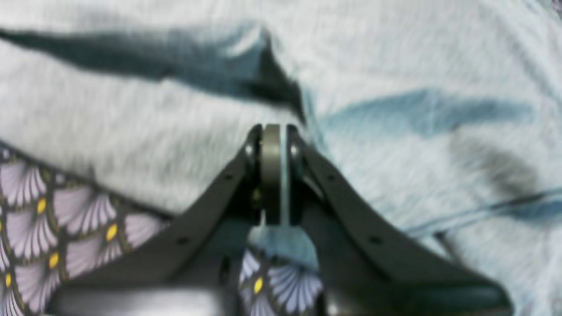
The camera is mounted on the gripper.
In the real scene, the spot at pixel (408,19) and the spot at pixel (465,162) are separated by 12 cm, point to point.
In terms of distance to the camera, between the spot at pixel (45,245) and the spot at pixel (465,162) the larger belongs to the spot at pixel (465,162).
Measured from the camera, the spot at pixel (53,44) sits behind the spot at pixel (16,187) by 2 cm.
The spot at pixel (303,96) is at a depth of 12 cm.
The spot at pixel (408,19) has a depth from the camera of 19 cm.
The spot at pixel (491,73) is at a depth of 19 cm.
